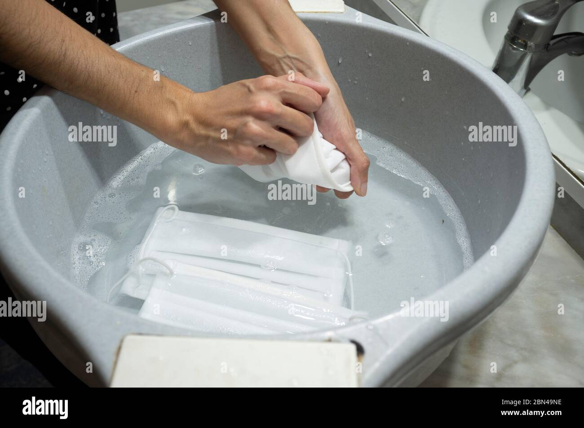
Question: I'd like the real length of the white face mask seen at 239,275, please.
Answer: 170 millimeters

